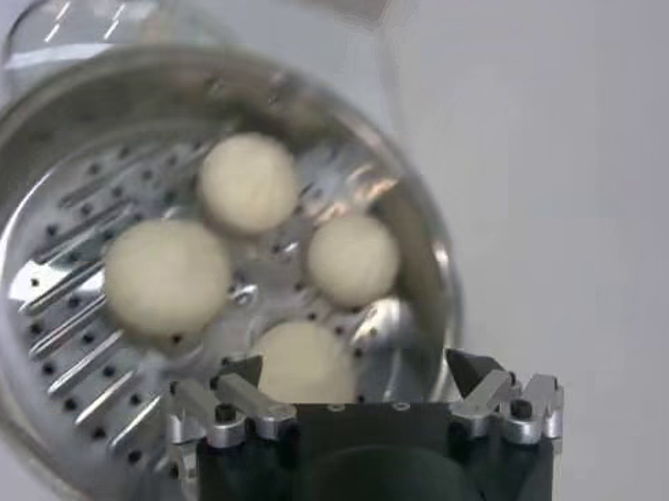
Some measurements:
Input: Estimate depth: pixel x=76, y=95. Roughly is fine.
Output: Estimated at 27 centimetres.
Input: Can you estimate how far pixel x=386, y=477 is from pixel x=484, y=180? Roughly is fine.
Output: Straight line: 49 centimetres.
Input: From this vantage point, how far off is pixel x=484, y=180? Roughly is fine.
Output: It's 56 centimetres away.
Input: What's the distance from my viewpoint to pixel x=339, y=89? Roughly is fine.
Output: 69 centimetres or so.
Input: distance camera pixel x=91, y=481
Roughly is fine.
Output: 24 centimetres from the camera.
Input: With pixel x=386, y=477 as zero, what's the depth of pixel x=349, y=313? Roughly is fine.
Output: About 23 centimetres.
